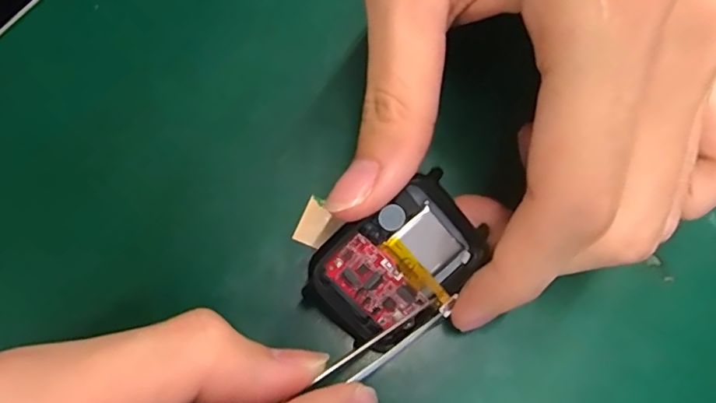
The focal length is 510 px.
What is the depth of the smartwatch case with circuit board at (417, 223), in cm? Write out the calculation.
Edge pixels: (307, 306), (450, 195)
Real size: about 5.0 cm
Size in pixels = sqrt((450 - 307)^2 + (306 - 195)^2) = 181 px
Distance = focal length * real size / size in pixels = 510 * 5.0 / 181 = 14.1 cm
